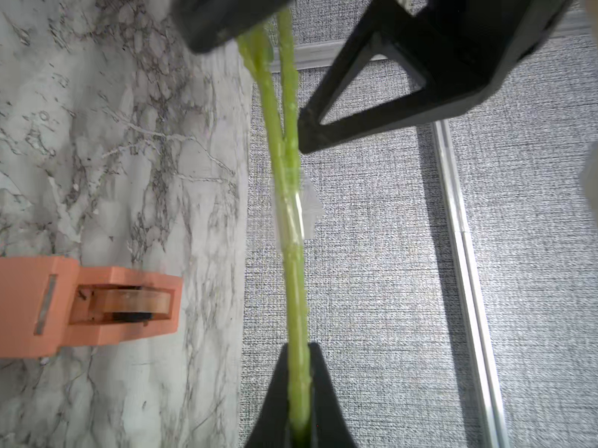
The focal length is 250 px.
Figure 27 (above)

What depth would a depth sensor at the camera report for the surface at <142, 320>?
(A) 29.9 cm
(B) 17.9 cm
B
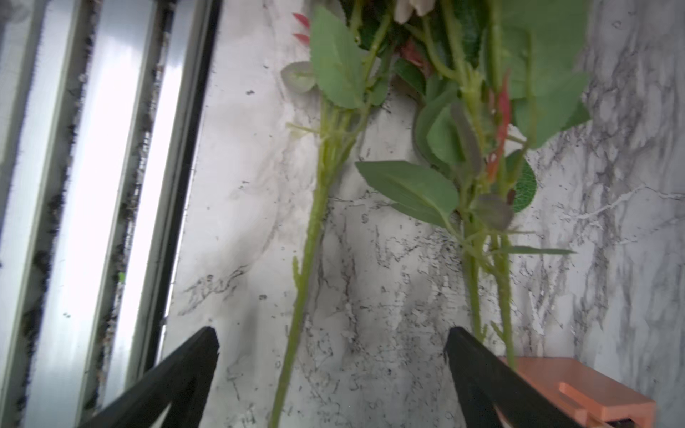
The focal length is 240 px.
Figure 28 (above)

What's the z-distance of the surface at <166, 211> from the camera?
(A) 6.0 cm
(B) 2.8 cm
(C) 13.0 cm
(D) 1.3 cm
C
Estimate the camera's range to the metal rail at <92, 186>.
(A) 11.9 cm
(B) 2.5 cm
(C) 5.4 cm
A
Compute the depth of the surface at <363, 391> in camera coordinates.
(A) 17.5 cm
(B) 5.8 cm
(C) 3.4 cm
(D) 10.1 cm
A
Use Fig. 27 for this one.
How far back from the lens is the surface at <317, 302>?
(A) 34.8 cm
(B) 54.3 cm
B
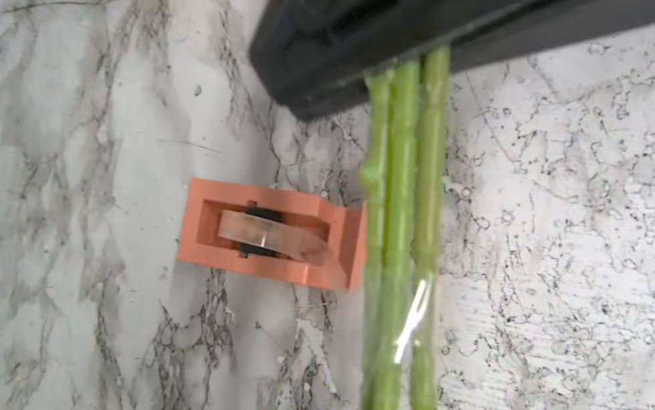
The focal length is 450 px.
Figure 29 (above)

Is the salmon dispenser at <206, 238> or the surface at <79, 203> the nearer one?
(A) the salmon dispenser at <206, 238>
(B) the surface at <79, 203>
A
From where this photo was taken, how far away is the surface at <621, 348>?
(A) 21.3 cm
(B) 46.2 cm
A
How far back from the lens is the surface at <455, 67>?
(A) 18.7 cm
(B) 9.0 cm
B
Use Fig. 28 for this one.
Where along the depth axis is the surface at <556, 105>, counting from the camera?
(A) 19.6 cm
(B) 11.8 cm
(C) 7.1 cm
B
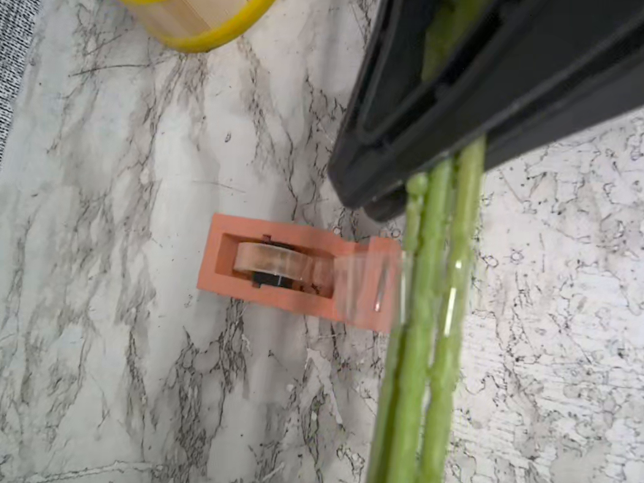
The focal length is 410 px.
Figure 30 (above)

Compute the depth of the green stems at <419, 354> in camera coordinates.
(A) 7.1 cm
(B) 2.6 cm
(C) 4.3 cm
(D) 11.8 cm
A
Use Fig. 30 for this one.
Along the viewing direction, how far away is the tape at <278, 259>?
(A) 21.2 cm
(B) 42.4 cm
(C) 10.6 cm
A
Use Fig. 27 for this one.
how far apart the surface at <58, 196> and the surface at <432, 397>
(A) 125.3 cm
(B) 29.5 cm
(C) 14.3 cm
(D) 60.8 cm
D
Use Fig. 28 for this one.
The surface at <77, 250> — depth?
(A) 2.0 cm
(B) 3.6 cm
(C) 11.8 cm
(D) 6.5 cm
C
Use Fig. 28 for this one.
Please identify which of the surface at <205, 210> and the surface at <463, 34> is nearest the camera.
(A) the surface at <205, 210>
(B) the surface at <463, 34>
B
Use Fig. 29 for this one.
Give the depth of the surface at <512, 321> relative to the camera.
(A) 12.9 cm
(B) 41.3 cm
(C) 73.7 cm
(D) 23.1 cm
D
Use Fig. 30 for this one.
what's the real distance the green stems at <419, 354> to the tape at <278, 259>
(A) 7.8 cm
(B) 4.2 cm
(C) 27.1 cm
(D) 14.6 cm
D
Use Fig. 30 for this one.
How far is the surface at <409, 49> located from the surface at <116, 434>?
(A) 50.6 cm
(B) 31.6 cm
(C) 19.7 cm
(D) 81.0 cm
B
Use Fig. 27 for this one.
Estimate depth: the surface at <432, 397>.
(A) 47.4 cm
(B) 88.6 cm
A
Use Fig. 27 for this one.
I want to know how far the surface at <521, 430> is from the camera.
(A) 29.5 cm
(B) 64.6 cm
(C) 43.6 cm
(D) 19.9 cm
C
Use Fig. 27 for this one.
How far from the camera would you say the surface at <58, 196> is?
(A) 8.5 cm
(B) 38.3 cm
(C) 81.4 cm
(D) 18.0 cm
D
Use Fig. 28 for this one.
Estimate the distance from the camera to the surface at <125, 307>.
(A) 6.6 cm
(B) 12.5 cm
B
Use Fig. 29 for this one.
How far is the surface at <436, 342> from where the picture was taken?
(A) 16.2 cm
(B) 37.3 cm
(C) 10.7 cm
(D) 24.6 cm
D
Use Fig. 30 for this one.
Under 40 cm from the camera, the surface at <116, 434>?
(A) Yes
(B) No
A
